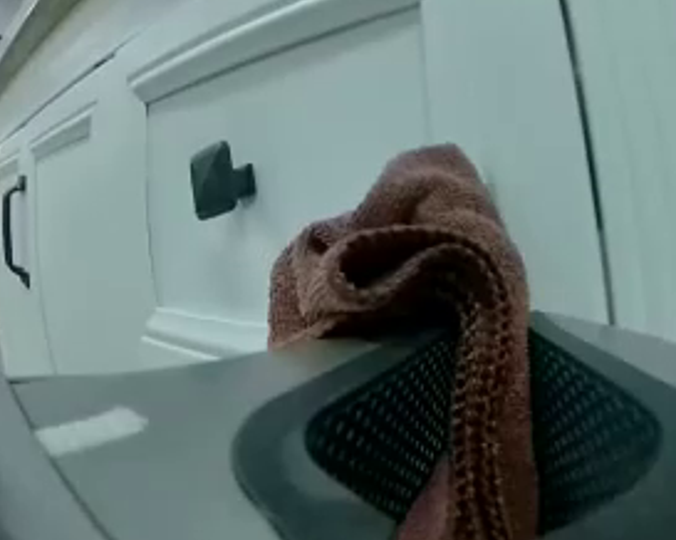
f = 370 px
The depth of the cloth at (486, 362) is 0.10m.
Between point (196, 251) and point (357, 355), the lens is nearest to point (357, 355).
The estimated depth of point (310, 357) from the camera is 0.10m.
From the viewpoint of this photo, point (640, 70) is 0.07m away.
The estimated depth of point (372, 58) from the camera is 0.13m.
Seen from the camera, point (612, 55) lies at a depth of 0.08m.
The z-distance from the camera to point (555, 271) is 0.11m.
